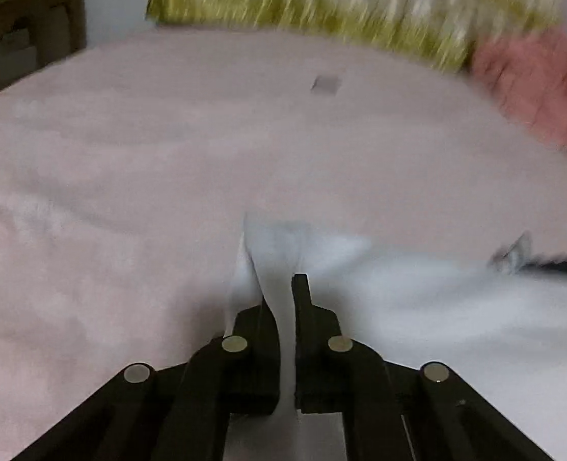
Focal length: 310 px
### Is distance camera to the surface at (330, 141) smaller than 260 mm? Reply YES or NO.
NO.

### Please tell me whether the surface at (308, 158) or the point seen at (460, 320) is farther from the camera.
The surface at (308, 158).

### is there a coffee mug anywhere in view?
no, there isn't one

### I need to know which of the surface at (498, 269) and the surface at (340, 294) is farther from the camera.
The surface at (498, 269).

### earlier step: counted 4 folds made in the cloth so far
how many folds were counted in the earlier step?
4 folds

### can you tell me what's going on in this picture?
a black gripper is holding up a fold of pale white fabric over a light pinkish surface, with some yellowish and pink material blurred in the background.

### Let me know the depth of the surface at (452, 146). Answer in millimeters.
415 mm.

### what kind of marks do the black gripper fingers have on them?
they have small round metallic dots that look like screw heads.

